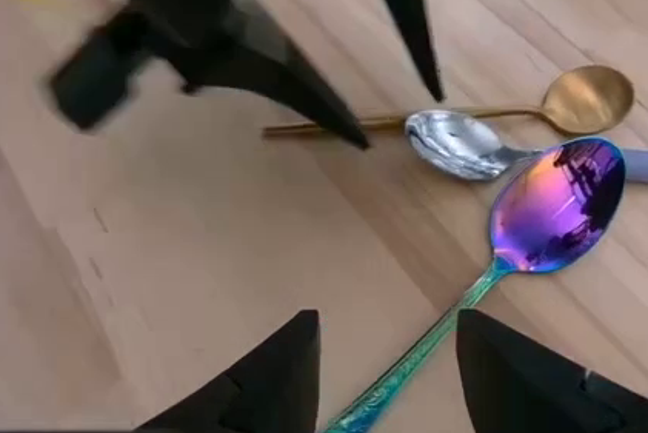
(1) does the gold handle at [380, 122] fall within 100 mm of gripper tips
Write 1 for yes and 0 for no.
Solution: 0
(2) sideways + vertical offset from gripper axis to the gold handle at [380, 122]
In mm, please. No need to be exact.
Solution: 4 right / 24 up
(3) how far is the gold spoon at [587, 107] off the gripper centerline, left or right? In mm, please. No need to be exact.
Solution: 113 right
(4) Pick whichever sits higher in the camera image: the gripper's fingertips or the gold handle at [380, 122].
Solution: the gold handle at [380, 122]
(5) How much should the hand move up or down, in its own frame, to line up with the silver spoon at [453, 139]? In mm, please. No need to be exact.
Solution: 19 up
